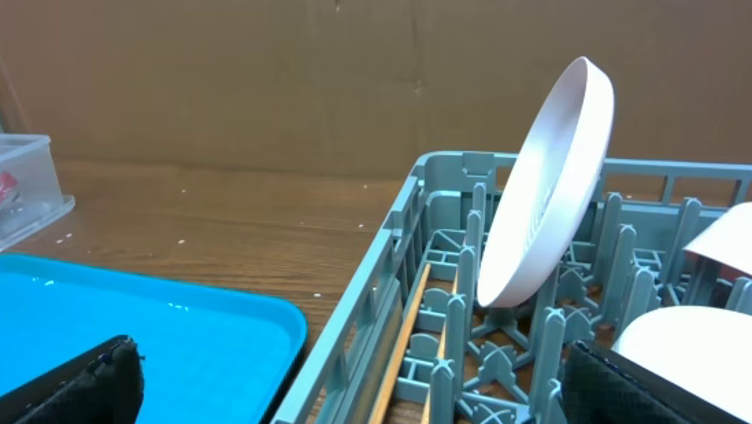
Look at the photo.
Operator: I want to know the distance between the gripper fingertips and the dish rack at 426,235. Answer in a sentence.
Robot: The dish rack is located 35.4cm from the end effector's fingertips.
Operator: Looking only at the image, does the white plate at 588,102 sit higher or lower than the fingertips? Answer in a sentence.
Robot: The white plate at 588,102 is higher in the image.
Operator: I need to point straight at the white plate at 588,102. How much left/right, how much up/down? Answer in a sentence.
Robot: The end effector points straight at the white plate at 588,102 after shifting 12.9cm right and 1.9cm up.
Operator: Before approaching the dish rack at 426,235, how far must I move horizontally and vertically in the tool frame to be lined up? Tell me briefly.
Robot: It's 7.3cm right and 14.5cm down in the gripper's frame.
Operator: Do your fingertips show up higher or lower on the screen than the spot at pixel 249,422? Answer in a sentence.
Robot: In the picture, the fingertips appear higher than the spot at pixel 249,422.
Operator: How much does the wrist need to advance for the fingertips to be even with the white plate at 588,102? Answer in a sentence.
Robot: In the gripper's forward direction, the gap from the tips to the white plate at 588,102 measures 17.0cm.
